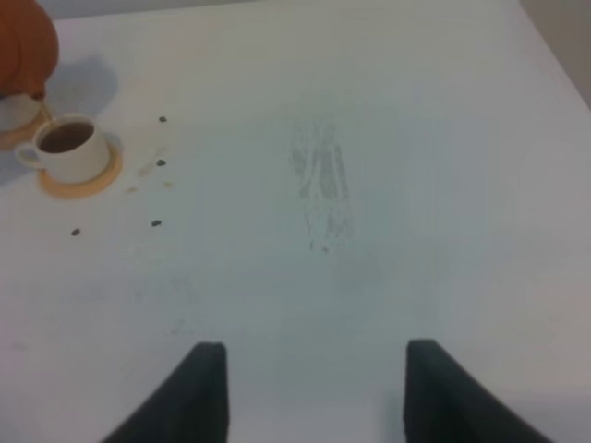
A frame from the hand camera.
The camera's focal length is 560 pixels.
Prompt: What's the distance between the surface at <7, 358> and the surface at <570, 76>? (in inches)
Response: 22.4

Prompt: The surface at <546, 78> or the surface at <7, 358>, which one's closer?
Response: surface at <7, 358>

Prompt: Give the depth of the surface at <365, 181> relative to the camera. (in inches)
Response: 19.5

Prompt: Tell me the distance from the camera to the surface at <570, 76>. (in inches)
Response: 22.7

